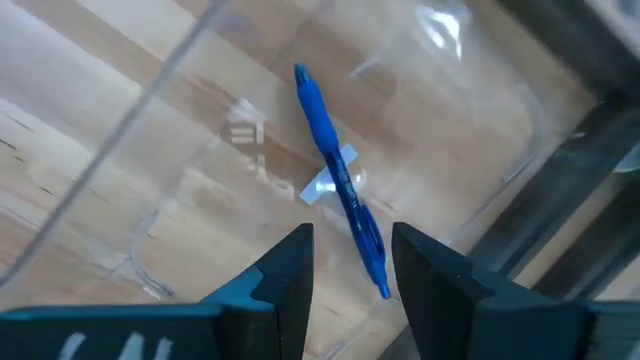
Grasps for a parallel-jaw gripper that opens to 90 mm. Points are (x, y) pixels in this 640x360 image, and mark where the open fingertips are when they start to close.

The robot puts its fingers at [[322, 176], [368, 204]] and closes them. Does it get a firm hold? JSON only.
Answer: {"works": false, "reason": "finger_hits_object"}

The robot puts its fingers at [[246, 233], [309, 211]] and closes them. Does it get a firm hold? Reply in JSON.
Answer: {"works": false, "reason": "misses"}

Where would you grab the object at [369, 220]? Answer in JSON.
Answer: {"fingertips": [[319, 201], [371, 180]]}

